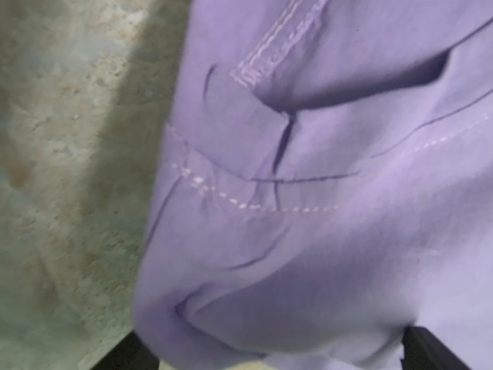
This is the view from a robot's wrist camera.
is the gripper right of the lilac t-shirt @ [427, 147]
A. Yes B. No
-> B.
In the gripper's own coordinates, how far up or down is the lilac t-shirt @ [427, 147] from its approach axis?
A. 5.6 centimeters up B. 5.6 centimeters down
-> A.
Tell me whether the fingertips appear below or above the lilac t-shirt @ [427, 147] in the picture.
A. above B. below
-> B.
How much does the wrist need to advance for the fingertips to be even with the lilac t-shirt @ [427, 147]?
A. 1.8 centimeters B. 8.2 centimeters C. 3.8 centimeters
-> A.
